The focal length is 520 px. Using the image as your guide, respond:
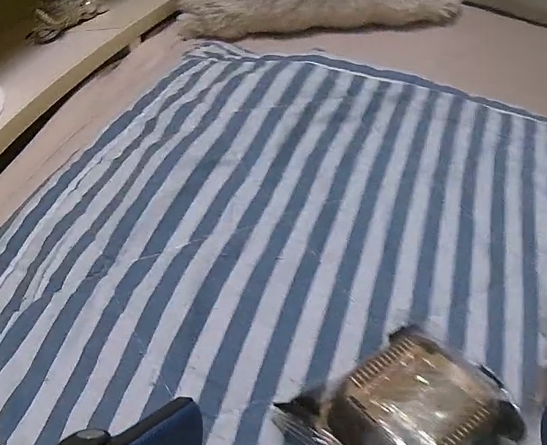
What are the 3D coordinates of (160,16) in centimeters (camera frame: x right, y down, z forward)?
(-14.2, -24.3, 56.8)

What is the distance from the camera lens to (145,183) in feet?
1.059

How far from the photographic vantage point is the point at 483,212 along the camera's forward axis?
1.052 ft

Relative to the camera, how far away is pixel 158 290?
0.861 ft

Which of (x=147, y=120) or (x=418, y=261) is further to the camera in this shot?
(x=147, y=120)

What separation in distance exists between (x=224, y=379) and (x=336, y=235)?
0.379 ft

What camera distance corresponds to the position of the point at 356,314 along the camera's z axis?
0.859 feet

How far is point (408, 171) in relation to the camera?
353 millimetres

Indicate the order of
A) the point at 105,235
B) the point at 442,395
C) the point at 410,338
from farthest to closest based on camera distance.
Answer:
the point at 105,235 > the point at 410,338 > the point at 442,395

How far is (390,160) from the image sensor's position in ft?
1.189

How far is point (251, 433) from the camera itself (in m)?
0.209

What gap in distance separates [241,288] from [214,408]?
0.232 feet

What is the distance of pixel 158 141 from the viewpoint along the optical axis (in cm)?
35.5

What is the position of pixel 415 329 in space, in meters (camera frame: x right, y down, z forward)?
(0.065, 0.049, 0.225)

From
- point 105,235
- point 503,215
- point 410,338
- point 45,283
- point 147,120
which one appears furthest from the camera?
point 147,120

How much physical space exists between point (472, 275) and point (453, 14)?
50.4cm

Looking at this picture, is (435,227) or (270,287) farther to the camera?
(435,227)

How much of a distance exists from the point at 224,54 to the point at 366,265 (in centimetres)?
26.9

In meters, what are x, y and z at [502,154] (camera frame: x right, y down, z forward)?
(0.172, -0.056, 0.363)

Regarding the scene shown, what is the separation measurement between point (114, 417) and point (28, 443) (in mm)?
44

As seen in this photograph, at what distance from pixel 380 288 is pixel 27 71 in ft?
1.362

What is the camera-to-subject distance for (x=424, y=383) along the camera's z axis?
197mm

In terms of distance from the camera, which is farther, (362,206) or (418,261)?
(362,206)
